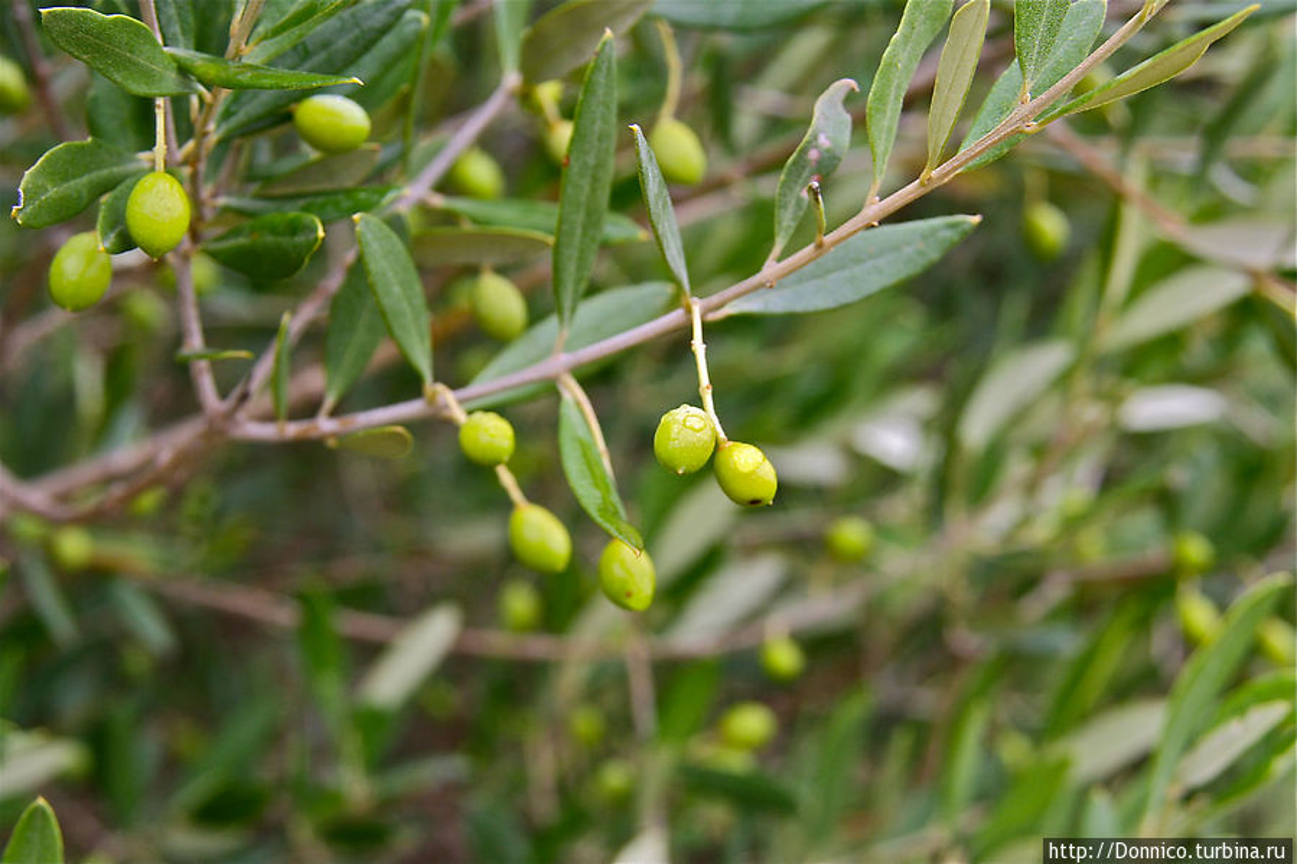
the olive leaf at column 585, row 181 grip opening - 1 centimetre
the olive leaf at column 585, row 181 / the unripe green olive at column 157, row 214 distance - 9 centimetres
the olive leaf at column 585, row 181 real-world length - 6 centimetres
